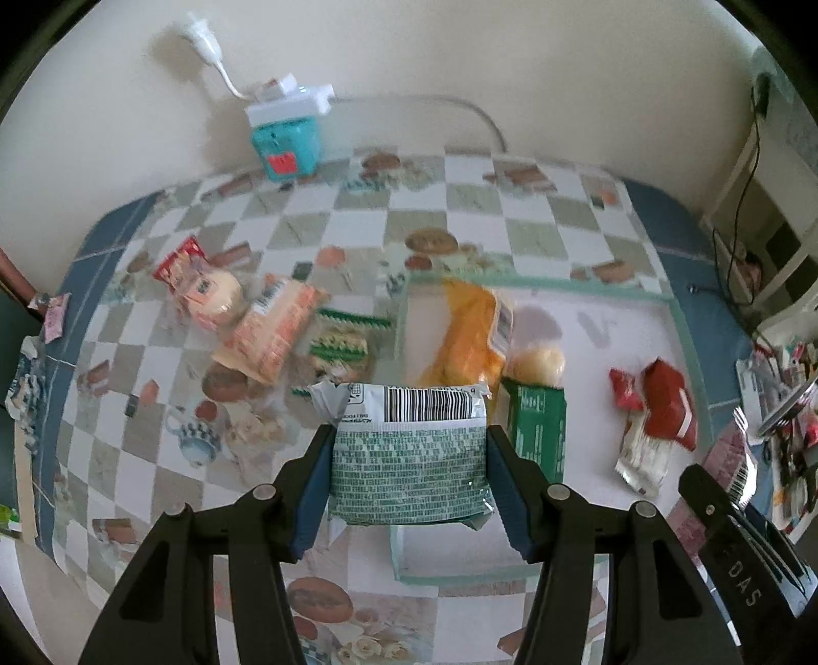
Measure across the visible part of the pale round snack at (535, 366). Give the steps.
Physical size ≈ 2.8 cm
Edge pixels: (533, 384), (538, 345)
Apparent size = √((538 - 533)² + (384 - 345)²) = 39 px
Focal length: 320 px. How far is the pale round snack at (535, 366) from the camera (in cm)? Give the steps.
Distance from the camera = focal length × physical size / apparent size = 320 × 2.8 / 39 = 23.0 cm
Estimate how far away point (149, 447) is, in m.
0.22
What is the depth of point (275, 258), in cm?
30.8
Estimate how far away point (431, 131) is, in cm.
37.3
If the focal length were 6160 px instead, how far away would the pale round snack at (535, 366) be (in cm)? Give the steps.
Distance from the camera = focal length × physical size / apparent size = 6160 × 2.8 / 39 = 442.3 cm
